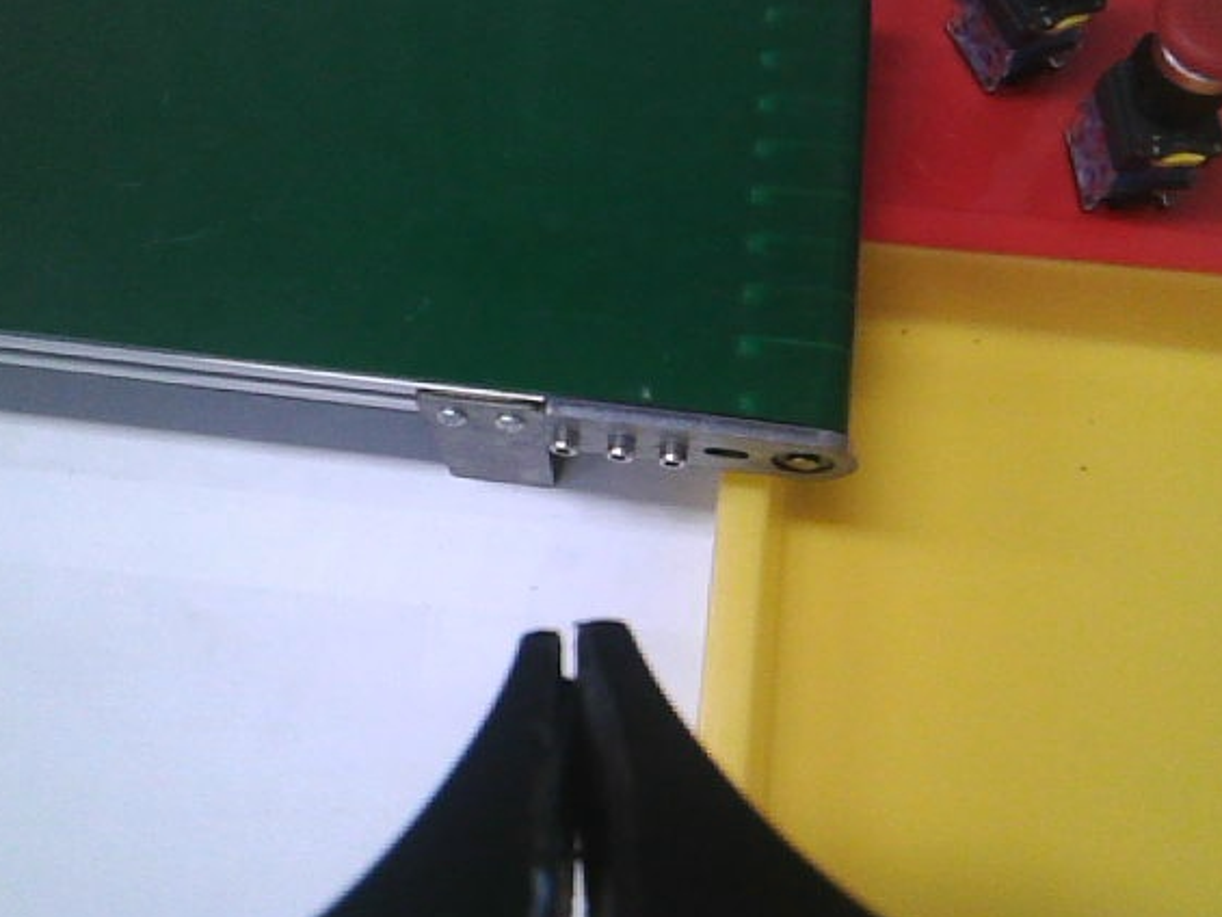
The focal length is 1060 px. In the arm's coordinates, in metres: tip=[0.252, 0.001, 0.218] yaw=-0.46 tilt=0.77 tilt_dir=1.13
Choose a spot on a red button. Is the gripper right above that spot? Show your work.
Red button: pixel (1210, 11)
Spot straight below the gripper: (606, 817)
Gap right in the image ≈ 0.170 m
Gap up in the image ≈ 0.199 m
Image right, in the arm's axes = (cos(yaw), sin(yaw)) = (cos(-0.46), sin(-0.46)) = (0.896, -0.444)
Image up, in the arm's axes = (-sin(yaw), cos(yaw)) = (0.444, 0.896)
Move = gap right * image right + gap up * image up = 0.170 * (0.896, -0.444) + 0.199 * (0.444, 0.896) = (0.241, 0.103) m
Target = tip + move = (0.252, 0.001) + (0.241, 0.103) = (0.493, 0.104) m
Distance to move = sqrt(0.241^2 + 0.103^2) = 0.262 m
Lined up (within 0.02 m)? 0.262 >= 0.02, so no
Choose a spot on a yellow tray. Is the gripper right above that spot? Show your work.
Yellow tray: pixel (985, 682)
Spot straight below the gripper: (606, 817)
Gap right in the image ≈ 0.110 m
Gap up in the image ≈ 0.035 m
Image right, in the arm's axes = (cos(yaw), sin(yaw)) = (cos(-0.46), sin(-0.46)) = (0.896, -0.444)
Image up, in the arm's axes = (-sin(yaw), cos(yaw)) = (0.444, 0.896)
Move = gap right * image right + gap up * image up = 0.110 * (0.896, -0.444) + 0.035 * (0.444, 0.896) = (0.114, -0.017) m
Target = tip + move = (0.252, 0.001) + (0.114, -0.017) = (0.366, -0.016) m
Distance to move = sqrt(0.114^2 + (-0.017)^2) = 0.115 m
Lined up (within 0.02 m)? 0.115 >= 0.02, so no
